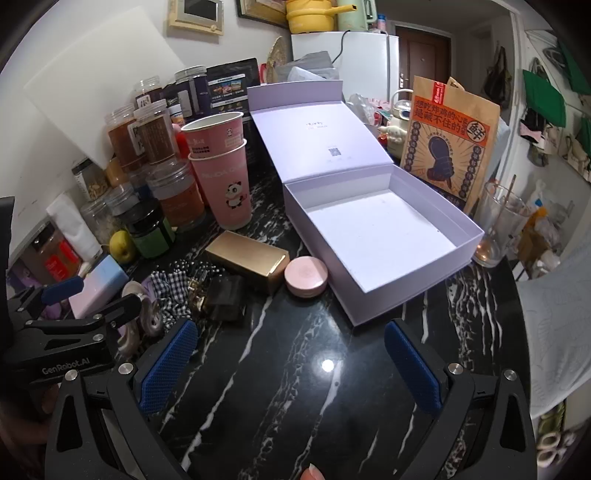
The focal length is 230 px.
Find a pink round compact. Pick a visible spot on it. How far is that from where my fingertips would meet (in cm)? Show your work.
Where the fingertips would meet: pixel (292, 314), depth: about 12.9 cm
Pink round compact: pixel (306, 274), depth: about 25.8 cm
Ahead = object depth - fingertip depth = 25.8 - 12.9 = 12.9 cm
Right of the fingertips: about 1.7 cm
Down from the fingertips: about -1.2 cm
Total distance = sqrt(ahead^2 + right^2 + down^2) = sqrt(12.9^2 + 1.7^2 + (-1.2)^2) = 13.1 cm
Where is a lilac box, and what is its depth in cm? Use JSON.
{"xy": [386, 235], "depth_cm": 32.0}
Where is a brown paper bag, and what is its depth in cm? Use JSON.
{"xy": [452, 125], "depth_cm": 24.9}
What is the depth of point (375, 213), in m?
0.358
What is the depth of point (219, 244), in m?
0.282
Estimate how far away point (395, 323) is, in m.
0.100
